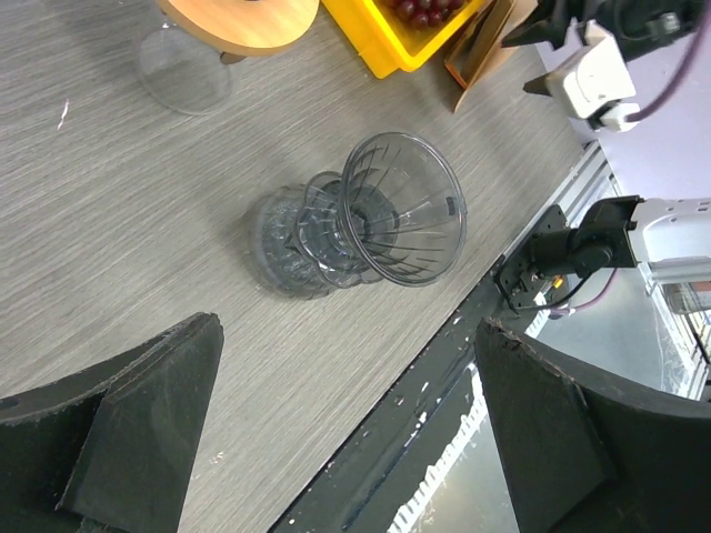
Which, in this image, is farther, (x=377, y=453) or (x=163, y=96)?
(x=377, y=453)

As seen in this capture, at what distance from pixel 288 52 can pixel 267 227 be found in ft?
0.659

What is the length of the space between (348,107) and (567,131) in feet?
1.476

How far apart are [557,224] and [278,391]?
0.502 metres

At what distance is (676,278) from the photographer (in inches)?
32.62

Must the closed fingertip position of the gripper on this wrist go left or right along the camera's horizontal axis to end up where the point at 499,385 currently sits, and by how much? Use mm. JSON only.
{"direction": "right", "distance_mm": 44}

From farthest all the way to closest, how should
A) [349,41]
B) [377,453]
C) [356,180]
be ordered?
[349,41]
[377,453]
[356,180]

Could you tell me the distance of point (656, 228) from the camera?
1.572 ft

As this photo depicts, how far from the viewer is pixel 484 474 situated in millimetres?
533

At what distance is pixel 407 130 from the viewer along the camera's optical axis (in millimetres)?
528

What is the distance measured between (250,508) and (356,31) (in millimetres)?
484

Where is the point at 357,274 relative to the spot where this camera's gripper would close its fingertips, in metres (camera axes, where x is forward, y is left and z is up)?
(0.189, -0.004, 0.014)

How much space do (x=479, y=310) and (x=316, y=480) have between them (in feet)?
0.945

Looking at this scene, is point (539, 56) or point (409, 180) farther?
point (539, 56)

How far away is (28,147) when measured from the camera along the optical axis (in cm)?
31.5

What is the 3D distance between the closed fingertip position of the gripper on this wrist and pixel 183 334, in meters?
0.053

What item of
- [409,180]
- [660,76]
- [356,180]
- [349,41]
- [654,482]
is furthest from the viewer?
[660,76]

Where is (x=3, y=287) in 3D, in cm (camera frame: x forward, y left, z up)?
(29.8, 24.4, -1.3)

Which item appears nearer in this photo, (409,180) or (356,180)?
(356,180)

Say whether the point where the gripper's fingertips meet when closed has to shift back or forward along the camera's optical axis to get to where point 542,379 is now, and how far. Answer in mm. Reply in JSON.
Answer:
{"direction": "back", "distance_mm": 53}

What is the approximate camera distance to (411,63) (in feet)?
1.504

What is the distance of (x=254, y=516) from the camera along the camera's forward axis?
375mm

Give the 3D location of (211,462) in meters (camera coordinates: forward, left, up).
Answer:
(0.361, 0.121, -0.161)

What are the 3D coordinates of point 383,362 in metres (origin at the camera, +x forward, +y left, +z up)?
(0.470, -0.029, -0.101)

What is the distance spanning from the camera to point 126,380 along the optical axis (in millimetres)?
88

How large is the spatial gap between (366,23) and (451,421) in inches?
17.80

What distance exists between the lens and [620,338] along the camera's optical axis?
75.5cm
